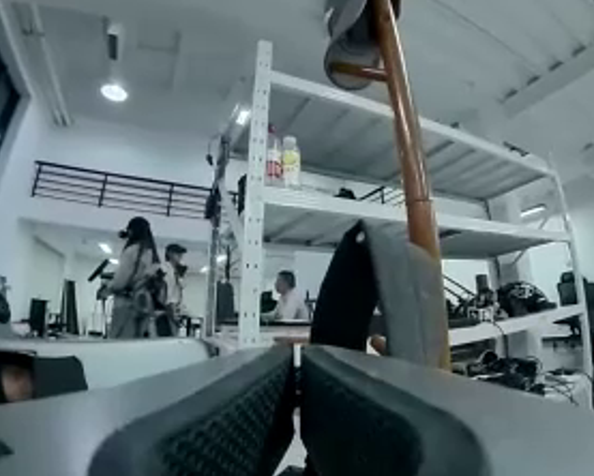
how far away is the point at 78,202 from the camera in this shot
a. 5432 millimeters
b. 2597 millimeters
a
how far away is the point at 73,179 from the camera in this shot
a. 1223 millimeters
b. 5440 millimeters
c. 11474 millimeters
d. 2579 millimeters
b
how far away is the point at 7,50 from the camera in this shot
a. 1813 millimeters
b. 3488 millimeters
b
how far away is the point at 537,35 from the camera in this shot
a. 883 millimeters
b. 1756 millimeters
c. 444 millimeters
b
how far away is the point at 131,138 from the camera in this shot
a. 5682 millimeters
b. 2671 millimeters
a
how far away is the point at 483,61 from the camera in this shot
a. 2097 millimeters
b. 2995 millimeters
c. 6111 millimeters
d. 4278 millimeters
a
